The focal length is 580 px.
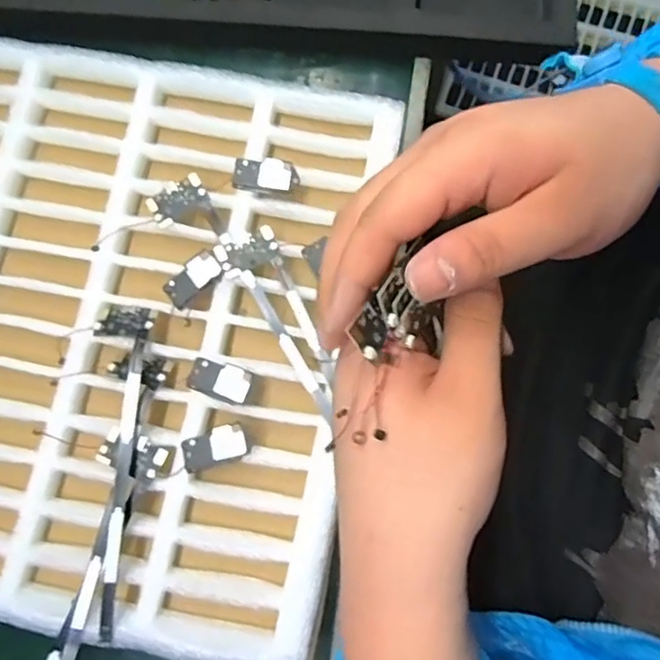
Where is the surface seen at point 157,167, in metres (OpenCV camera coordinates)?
(-0.117, -0.113, 0.393)

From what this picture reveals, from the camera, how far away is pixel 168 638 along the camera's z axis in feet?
1.123

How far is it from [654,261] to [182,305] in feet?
0.874

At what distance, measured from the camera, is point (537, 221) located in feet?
0.643

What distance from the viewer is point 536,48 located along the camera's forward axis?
1.305 feet

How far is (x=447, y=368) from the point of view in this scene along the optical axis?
0.734 ft

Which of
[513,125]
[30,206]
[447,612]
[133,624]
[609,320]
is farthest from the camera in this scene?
[30,206]

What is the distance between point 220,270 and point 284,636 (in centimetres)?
20.7

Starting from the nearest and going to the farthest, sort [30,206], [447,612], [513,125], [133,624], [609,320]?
[513,125] < [447,612] < [609,320] < [133,624] < [30,206]

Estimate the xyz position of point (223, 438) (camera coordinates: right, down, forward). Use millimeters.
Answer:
(-60, 60, 348)

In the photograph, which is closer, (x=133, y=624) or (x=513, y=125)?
(x=513, y=125)

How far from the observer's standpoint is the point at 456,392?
22.2 centimetres

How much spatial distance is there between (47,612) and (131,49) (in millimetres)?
390

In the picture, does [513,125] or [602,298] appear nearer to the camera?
[513,125]

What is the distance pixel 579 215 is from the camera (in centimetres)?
19.7

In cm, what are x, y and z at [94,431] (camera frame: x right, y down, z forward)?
(-13.8, 5.7, 36.1)

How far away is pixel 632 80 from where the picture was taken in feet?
0.723

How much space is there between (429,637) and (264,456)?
0.148 metres

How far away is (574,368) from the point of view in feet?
0.974

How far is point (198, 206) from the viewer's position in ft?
1.191

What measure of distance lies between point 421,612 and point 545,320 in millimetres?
156

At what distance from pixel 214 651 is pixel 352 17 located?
1.351 ft

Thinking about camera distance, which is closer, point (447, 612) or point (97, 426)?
point (447, 612)
